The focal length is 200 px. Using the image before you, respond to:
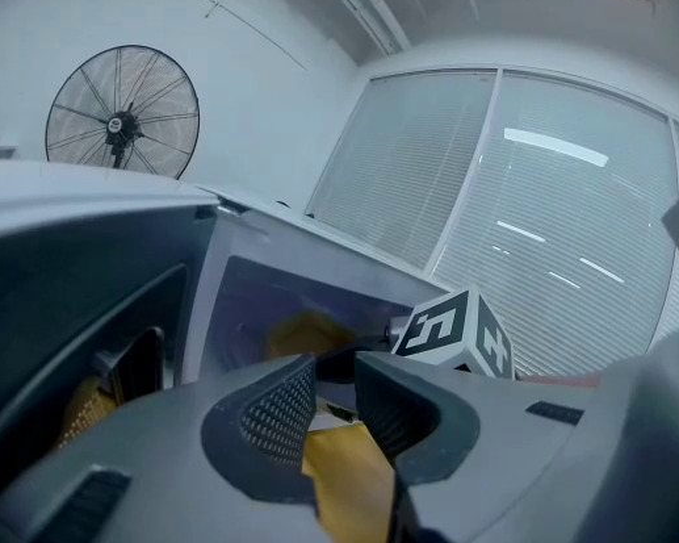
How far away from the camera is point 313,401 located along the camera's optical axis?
109 mm

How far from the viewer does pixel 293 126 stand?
50.53 inches

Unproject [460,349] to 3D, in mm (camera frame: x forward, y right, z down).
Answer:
(83, 56, 37)

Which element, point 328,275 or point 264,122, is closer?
point 328,275

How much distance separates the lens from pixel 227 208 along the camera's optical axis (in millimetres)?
90

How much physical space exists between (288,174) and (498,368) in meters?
1.619

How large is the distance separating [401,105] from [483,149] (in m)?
0.728

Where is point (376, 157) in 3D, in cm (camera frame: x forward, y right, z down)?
(121.2, 25.5, -77.5)

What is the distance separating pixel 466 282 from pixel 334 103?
5.614ft

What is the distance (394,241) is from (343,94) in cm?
146.3

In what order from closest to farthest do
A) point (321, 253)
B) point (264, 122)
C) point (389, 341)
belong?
point (321, 253), point (389, 341), point (264, 122)

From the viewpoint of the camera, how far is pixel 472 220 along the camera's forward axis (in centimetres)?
81.6

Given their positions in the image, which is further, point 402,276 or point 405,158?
point 405,158

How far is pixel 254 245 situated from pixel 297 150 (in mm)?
1587

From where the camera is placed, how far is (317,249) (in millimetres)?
129

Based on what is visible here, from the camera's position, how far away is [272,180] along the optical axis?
1362 mm

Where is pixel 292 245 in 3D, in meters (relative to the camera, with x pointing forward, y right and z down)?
(0.121, -0.030, -0.016)

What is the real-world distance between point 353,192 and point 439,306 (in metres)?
1.289

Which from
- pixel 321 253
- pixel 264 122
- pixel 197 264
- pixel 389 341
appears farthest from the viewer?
pixel 264 122

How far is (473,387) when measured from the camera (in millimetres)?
62

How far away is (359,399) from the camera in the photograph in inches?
4.19

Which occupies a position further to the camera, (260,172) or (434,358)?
(260,172)

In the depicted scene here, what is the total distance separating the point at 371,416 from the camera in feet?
0.319
